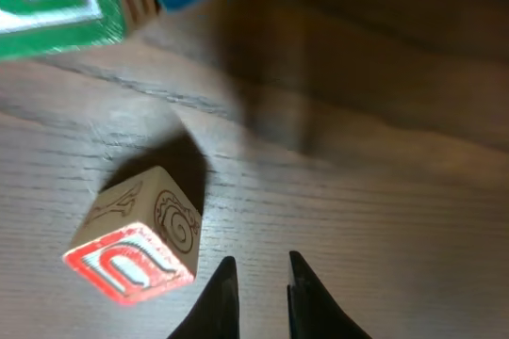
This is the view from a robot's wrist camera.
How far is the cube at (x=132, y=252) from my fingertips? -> 3.8 cm
